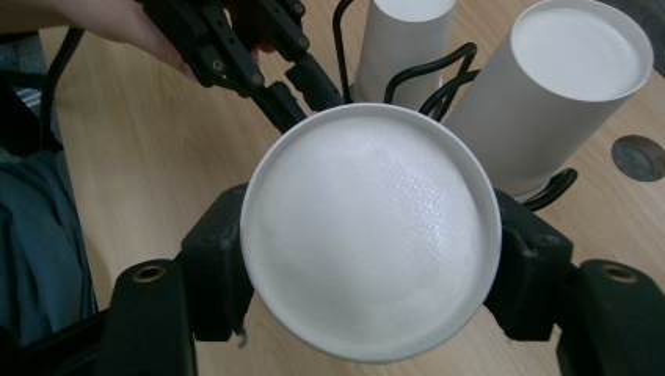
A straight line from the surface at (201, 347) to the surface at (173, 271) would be 26.4 centimeters long.
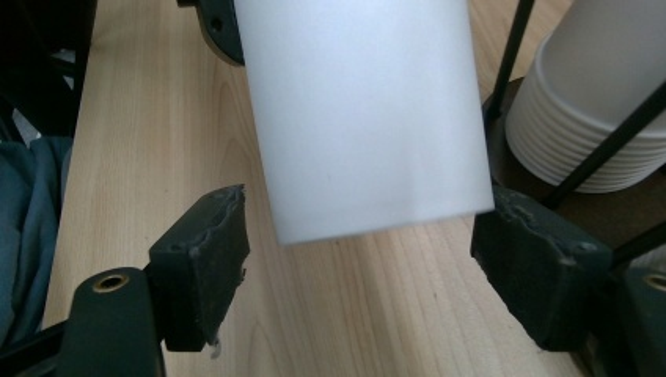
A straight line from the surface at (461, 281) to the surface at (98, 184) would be 24.9 centimeters long.
